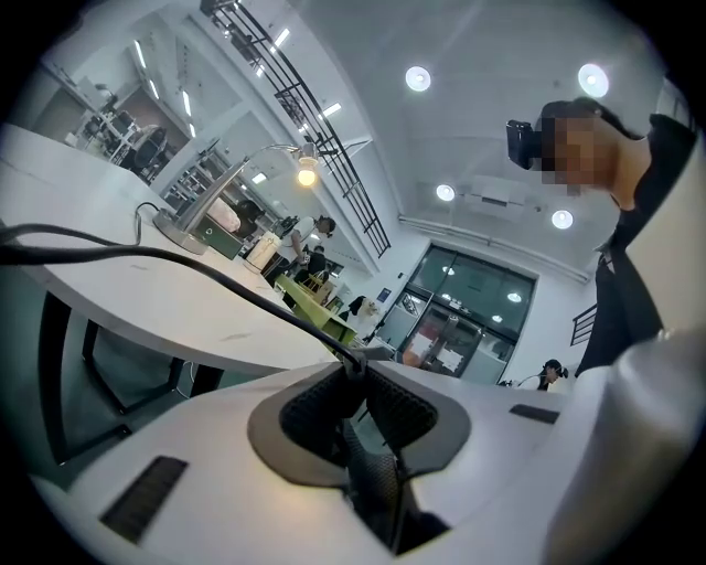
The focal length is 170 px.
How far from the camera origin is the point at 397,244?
227.15 inches

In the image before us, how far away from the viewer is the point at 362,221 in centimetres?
464.8

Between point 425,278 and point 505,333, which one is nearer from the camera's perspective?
point 505,333

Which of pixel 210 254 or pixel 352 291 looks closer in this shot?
pixel 210 254

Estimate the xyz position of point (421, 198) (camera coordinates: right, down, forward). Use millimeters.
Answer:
(2500, -3067, 5407)

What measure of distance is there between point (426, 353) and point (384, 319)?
1.577 m

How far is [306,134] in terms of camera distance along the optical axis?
2727mm

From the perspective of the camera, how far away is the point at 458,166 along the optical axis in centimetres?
361.4

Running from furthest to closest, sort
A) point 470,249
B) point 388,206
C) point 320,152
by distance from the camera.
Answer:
point 388,206 > point 470,249 > point 320,152

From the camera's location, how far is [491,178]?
306.9cm

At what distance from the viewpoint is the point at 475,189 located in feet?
11.708

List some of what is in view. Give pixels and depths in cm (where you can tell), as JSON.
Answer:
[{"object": "lamp", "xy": [303, 166], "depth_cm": 42.1}, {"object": "black cord", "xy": [166, 256]}]

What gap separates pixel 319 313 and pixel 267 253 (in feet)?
3.047

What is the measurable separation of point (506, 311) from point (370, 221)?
15.251ft

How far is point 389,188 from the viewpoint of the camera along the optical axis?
16.225 feet

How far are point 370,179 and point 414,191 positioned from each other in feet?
6.617

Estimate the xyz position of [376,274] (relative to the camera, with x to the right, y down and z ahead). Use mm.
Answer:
(806, -288, 5558)

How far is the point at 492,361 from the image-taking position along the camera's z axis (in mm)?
3197
